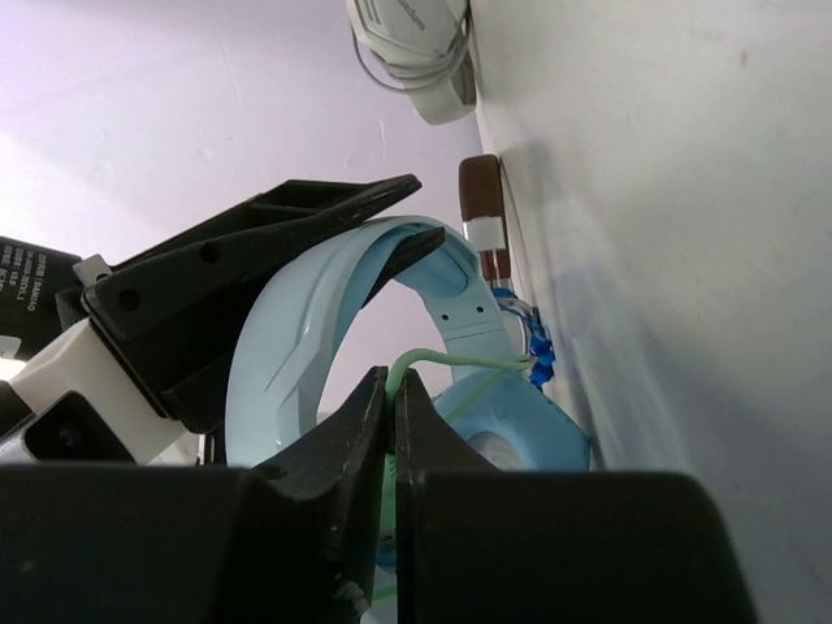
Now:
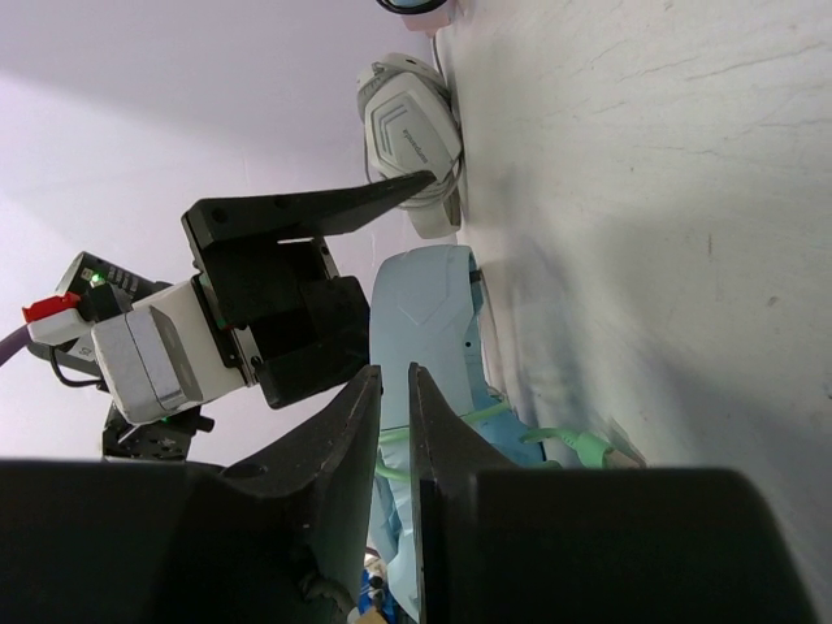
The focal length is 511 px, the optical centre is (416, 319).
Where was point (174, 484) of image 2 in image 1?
on the gripper
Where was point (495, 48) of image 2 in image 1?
out of view
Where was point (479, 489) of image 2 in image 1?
on the gripper
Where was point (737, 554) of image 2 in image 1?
on the gripper
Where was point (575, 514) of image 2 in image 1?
on the gripper
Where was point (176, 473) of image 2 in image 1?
on the gripper
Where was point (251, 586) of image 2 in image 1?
on the gripper
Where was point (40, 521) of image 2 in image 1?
on the gripper
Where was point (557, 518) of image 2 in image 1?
on the gripper
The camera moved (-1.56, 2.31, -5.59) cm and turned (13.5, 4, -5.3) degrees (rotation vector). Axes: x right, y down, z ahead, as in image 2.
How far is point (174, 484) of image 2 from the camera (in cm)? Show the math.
Match in image 1: it moves with the camera, so can't triangulate
Depth ≈ 3.4 cm
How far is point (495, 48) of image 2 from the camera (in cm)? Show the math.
Match in image 1: out of view, so can't triangulate
Depth ≈ 27.3 cm
